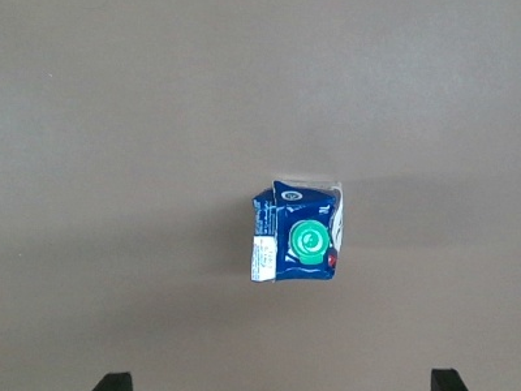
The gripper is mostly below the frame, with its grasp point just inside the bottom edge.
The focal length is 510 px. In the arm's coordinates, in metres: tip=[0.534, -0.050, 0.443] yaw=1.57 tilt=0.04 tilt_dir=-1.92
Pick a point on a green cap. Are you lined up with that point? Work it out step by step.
Green cap: pixel (308, 235)
Spot straight below the gripper: (311, 238)
Error right in the picture ≈ -0.003 m
Error up in the picture ≈ 0.003 m
Picture right, in the arm's axes = (cos(yaw), sin(yaw)) = (cos(1.57), sin(1.57)) = (0.001, 1.000)
Picture up, in the arm's axes = (-sin(yaw), cos(yaw)) = (-1.000, 0.001)
Move = error right · picture right + error up · picture up = -0.003 · (0.001, 1.000) + 0.003 · (-1.000, 0.001) = (-0.003, -0.003) m
Target = tip + move = (0.534, -0.050) + (-0.003, -0.003) = (0.531, -0.053) m
Length of the move = √((-0.003)² + (-0.003)²) = 0.004 m
Lined up (within 0.02 m)? 0.004 < 0.02, so yes
